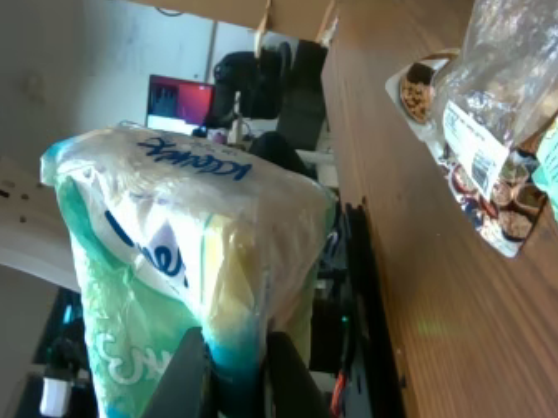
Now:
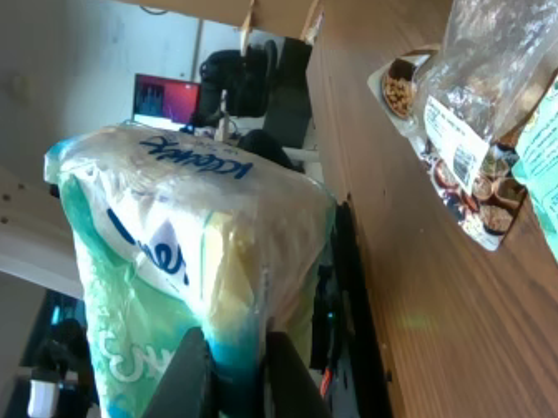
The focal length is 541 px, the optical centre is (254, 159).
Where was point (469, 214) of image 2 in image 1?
[487, 220]
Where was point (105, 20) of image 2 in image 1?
[120, 21]
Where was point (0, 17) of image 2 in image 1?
[17, 17]
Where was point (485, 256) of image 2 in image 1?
[504, 262]
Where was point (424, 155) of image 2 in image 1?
[442, 159]
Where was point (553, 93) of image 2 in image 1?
out of view
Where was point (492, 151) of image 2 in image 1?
[512, 157]
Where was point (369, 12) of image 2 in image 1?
[386, 15]
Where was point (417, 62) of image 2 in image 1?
[436, 66]
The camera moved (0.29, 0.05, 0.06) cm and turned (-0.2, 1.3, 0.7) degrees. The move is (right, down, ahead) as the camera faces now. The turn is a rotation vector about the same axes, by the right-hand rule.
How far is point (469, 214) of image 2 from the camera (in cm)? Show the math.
In image 1: (487, 220)
Lens distortion: small
Without the rotation = (487, 220) rotated by (0.2, -1.3, -0.7) degrees = (473, 215)
Parallax in x = 473 - 469 = 4 px, too small to triangulate
Depth by eye: about 31.2 cm
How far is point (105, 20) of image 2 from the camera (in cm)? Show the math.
In image 1: (120, 21)
Lens distortion: small
Without the rotation = (120, 21) rotated by (0.2, -1.3, -0.7) degrees = (105, 20)
Parallax in x = 105 - 105 = 0 px, too small to triangulate
Depth by eye: about 461.3 cm
